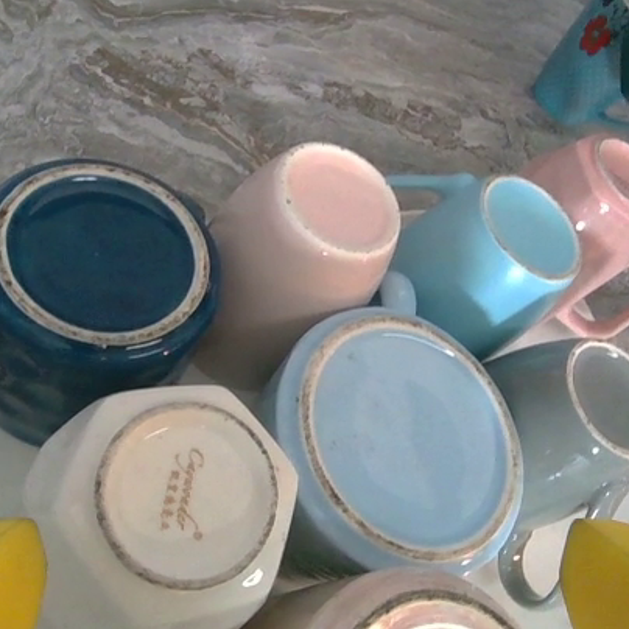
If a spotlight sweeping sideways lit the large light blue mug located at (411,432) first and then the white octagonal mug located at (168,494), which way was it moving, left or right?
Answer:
Left
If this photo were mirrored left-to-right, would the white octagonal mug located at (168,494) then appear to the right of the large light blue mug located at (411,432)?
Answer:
Yes
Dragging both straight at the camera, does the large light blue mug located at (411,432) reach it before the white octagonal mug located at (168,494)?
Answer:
No
